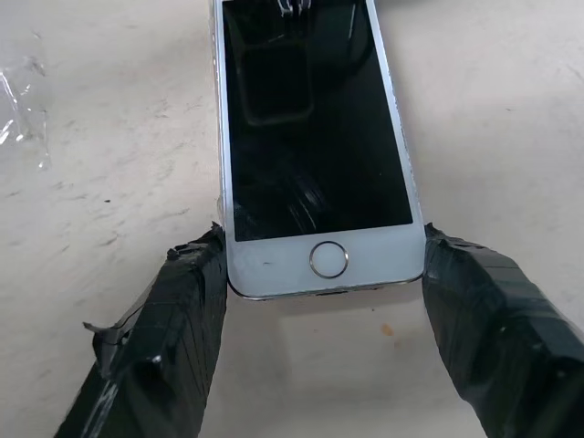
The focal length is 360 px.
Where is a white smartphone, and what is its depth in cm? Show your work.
Location: (323, 214)
Edge pixels: (222, 151), (403, 136)
Apparent span = √((403 - 222)² + (151 - 136)²) = 182 px
Real span ≈ 5.5 cm
Depth = focal length × real span / apparent span = 360 × 5.5 / 182 = 10.9 cm
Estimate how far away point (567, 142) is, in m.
0.121
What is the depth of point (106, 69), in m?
0.134
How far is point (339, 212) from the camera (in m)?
0.101
